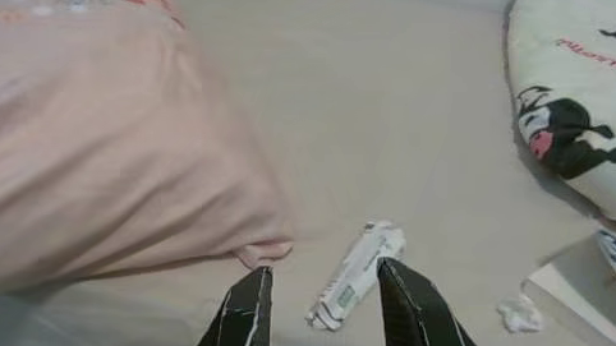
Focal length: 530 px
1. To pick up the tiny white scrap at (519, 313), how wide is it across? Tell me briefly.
Probably around 33 millimetres.
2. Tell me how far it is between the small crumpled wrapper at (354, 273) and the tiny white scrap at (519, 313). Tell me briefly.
146 millimetres
